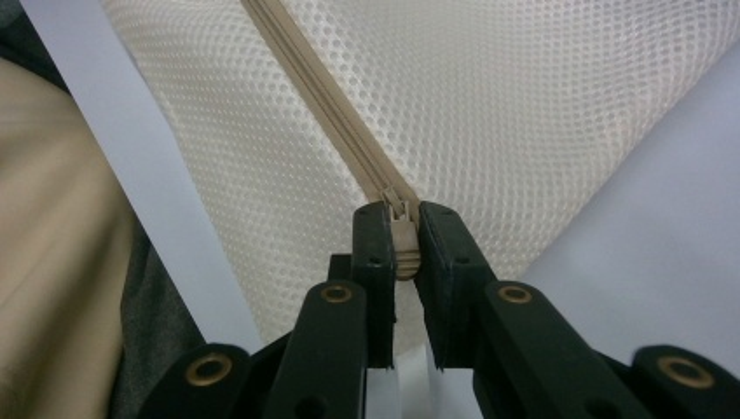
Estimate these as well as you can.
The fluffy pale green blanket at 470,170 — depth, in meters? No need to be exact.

fluffy pale green blanket not found

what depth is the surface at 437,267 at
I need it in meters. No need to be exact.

0.08 meters

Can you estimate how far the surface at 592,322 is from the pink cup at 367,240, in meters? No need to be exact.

not visible

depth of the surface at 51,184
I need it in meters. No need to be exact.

0.22 meters

